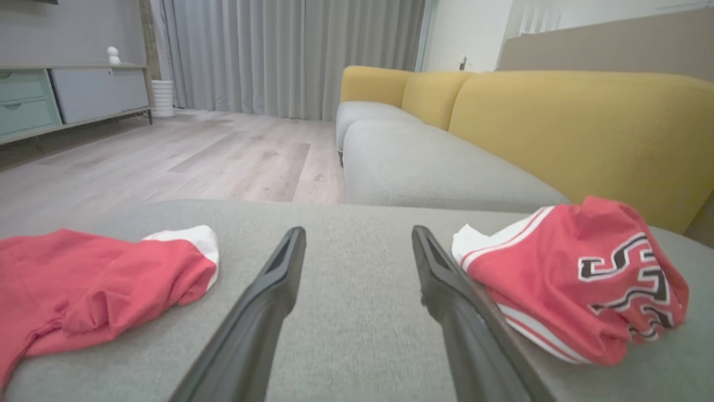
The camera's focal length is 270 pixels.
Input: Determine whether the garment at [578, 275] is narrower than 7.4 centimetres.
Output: No.
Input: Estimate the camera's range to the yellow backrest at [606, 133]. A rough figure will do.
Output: 68 centimetres.
